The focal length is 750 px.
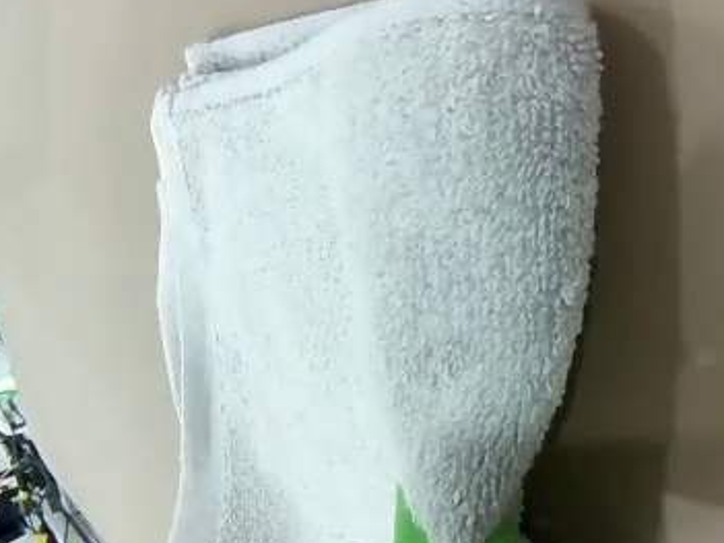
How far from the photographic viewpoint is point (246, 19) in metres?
0.209

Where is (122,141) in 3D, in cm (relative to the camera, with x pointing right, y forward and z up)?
(-10.5, 31.1, 5.6)

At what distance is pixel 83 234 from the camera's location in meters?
0.395

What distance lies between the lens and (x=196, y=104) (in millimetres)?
206

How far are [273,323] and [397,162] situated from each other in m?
0.079

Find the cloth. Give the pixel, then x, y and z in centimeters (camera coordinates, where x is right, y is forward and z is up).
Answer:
[380,298], at (0.3, 13.6, -0.5)

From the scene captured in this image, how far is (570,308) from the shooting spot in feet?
0.392

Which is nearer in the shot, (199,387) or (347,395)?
(347,395)

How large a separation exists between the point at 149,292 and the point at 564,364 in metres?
0.245

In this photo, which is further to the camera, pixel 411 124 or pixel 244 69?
pixel 244 69

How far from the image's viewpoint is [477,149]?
0.118 m

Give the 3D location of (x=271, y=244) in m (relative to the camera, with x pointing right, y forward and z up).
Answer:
(-0.023, 0.186, 0.007)

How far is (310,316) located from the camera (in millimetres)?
179

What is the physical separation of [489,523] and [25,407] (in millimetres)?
777

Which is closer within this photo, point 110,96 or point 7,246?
point 110,96

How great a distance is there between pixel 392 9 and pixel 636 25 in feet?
0.138

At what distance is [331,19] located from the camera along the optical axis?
17.2 cm

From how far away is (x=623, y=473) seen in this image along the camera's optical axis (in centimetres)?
14.1
